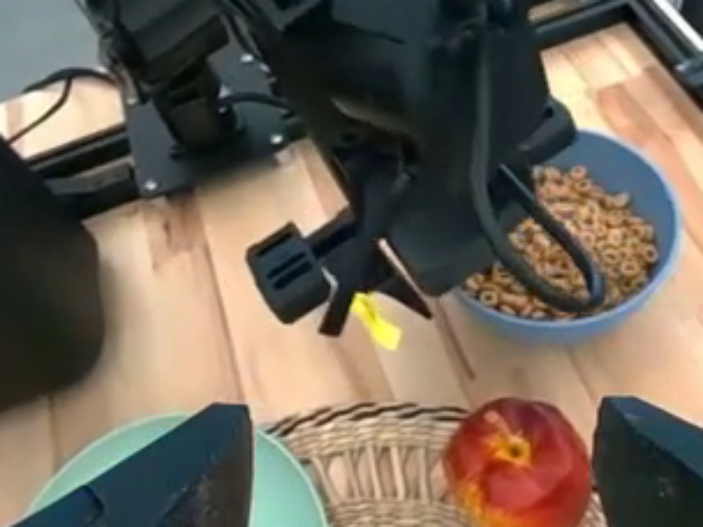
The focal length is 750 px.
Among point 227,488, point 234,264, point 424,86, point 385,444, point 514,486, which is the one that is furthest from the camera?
point 234,264

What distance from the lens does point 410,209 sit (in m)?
0.33

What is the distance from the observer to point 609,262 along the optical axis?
0.47 m

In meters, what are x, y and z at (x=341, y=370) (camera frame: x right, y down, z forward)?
(-0.007, 0.073, 0.501)

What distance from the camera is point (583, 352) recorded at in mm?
475

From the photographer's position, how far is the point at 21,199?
472 mm

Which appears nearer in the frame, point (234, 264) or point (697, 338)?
point (697, 338)

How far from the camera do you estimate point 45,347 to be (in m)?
0.49

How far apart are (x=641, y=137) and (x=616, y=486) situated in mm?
518

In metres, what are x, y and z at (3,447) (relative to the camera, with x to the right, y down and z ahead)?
(-0.244, 0.129, 0.520)

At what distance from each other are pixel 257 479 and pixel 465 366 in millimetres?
151

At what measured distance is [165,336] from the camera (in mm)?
545

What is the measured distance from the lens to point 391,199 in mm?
338

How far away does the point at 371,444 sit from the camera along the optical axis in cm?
46.4

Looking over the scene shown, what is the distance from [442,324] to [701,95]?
273 mm

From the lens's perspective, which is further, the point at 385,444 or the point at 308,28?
the point at 385,444

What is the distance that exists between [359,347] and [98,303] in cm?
19.5

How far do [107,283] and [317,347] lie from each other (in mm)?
186

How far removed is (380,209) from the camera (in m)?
0.34

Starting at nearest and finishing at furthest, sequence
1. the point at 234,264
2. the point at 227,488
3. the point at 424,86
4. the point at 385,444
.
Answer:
the point at 227,488
the point at 424,86
the point at 385,444
the point at 234,264

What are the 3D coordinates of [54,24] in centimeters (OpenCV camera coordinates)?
(-89.6, -72.1, 227.4)

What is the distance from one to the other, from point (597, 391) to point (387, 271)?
16.9 centimetres
